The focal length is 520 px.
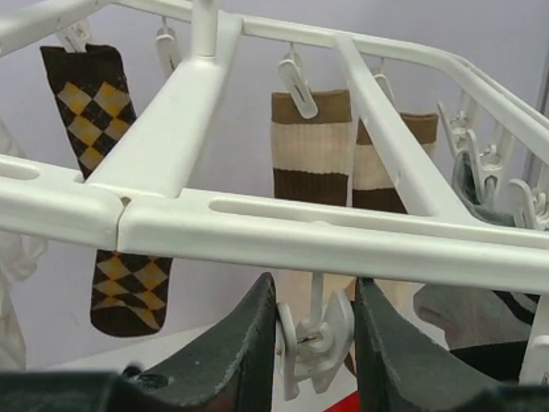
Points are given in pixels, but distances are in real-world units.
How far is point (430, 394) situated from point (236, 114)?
2.020 feet

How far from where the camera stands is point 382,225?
0.472ft

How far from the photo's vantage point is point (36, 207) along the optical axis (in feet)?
0.438

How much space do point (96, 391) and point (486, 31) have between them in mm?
766

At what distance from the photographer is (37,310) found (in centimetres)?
72.5

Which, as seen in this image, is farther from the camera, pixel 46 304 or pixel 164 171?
pixel 46 304

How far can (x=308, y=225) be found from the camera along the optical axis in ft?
0.448

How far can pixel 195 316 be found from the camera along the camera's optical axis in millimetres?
798

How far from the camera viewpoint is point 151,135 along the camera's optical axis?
0.594 ft

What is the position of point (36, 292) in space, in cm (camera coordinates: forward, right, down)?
(71.1, -31.5, 11.5)

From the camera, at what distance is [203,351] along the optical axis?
0.091 m

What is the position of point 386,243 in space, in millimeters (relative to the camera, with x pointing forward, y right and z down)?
(136, 30, 10)

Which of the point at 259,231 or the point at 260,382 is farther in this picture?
the point at 259,231

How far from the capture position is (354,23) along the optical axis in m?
0.643

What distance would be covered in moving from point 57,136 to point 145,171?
50.9 cm

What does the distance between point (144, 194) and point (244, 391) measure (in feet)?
0.251

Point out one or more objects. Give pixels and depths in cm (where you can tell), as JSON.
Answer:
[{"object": "argyle sock", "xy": [89, 118]}, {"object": "small white clip", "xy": [316, 342], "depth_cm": 16.0}, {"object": "white hanger", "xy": [392, 246]}]

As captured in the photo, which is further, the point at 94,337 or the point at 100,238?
the point at 94,337
